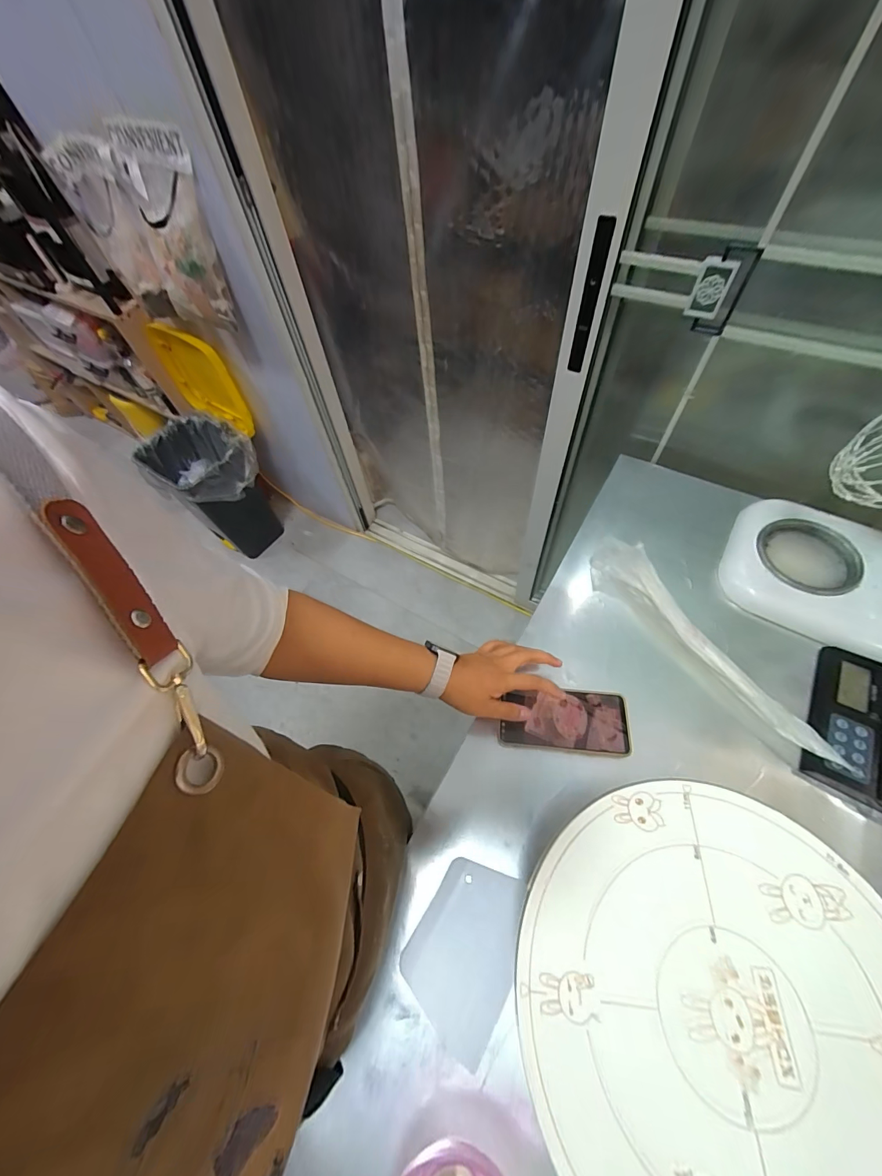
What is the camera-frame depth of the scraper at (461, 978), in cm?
40.2
